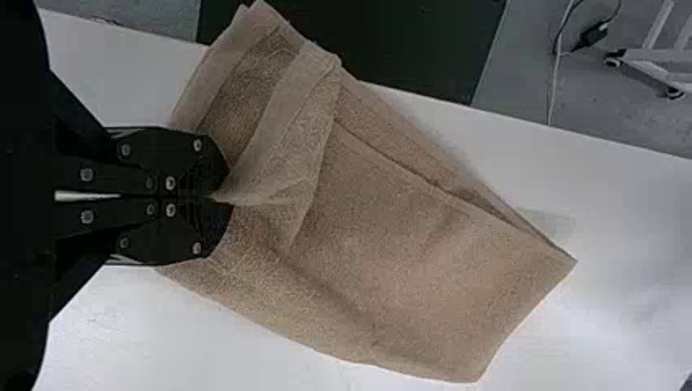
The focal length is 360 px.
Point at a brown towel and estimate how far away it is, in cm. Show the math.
Position in the image: (377, 259)
Edge pixels: (253, 319), (414, 129)
Apparent span = sqrt((414 - 253)**2 + (319 - 129)**2) = 249 px
Physical span ~ 19.1 cm
Depth = focal length * physical span / apparent span = 360 * 19.1 / 249 = 27.6 cm
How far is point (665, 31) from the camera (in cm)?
136.4
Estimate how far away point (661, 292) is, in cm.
49.3
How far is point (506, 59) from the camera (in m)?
1.20
